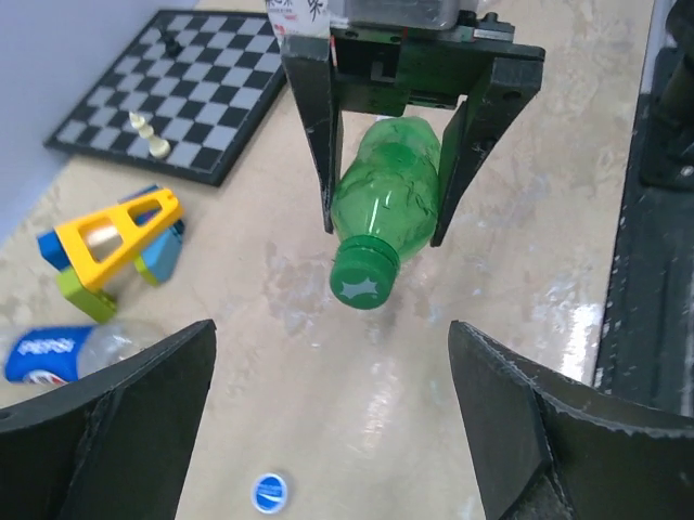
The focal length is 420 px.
1. If the blue cap located at (268, 495) were put where the green cap located at (367, 264) is and the green cap located at (367, 264) where the blue cap located at (268, 495) is, would the green cap located at (367, 264) be moving toward the camera? Answer in JSON.
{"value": "no"}
2. Making a collage where they overlap and the real depth order is kept, which of the blue cap located at (268, 495) or the green cap located at (367, 264) goes behind? Answer in JSON.
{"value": "the blue cap"}
3. After turning the picture upside down, would the green cap located at (367, 264) end up nearer the top edge than the blue cap located at (268, 495)? Answer in JSON.
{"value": "no"}
